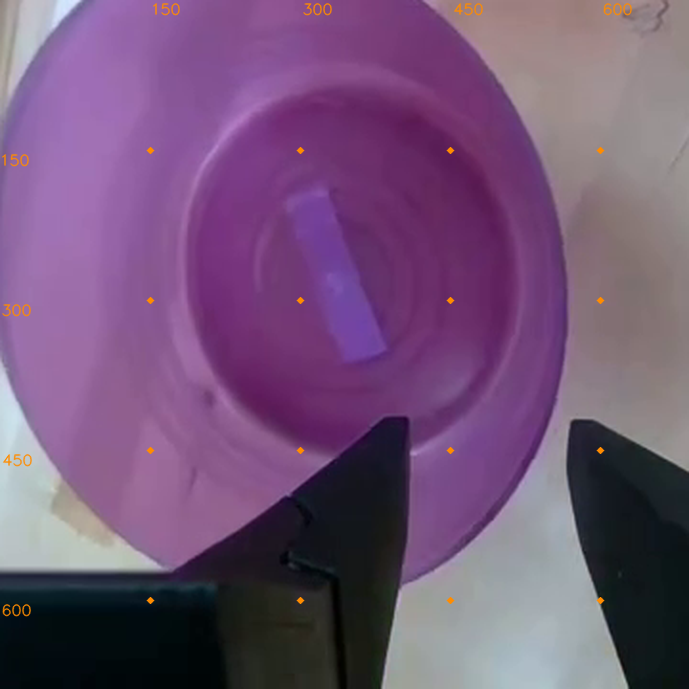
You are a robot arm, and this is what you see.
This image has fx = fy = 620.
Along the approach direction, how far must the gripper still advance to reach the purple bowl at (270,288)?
About 5.6 cm.
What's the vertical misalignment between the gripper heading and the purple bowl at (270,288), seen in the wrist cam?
1.7 cm up in the tool frame.
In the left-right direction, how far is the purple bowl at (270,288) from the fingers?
It's 5.2 cm left.
